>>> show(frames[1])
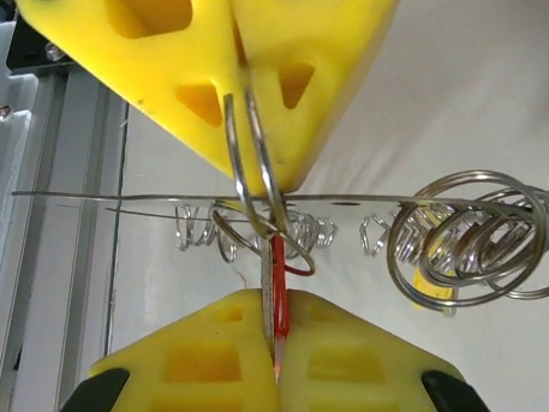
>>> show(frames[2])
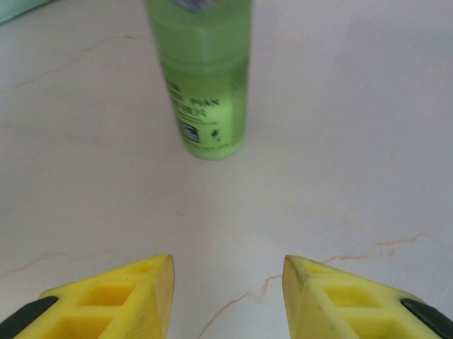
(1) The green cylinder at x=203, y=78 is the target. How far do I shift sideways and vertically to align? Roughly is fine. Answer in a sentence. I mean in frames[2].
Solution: To line the gripper up with the green cylinder at x=203, y=78, it should move 12 millimetres to the left and 52 millimetres up.
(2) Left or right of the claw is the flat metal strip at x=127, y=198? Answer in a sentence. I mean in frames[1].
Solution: The side of the gripper that the flat metal strip at x=127, y=198 is on is the left.
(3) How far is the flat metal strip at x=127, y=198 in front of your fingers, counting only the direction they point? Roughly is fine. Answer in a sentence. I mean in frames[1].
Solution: The gripper's remaining advance to be level with the flat metal strip at x=127, y=198 is 147 millimetres.
